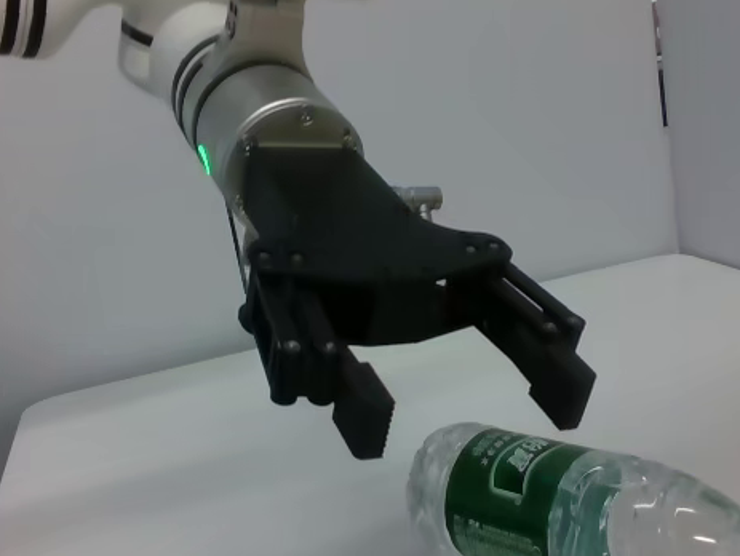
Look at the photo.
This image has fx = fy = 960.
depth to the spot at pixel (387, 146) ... 82.9 centimetres.
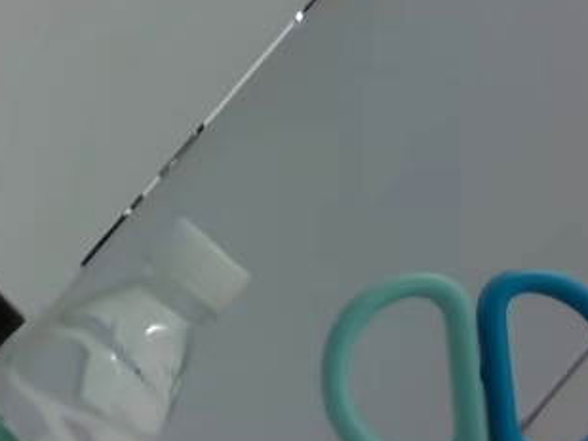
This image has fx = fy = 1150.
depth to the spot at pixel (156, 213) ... 85.0 centimetres.
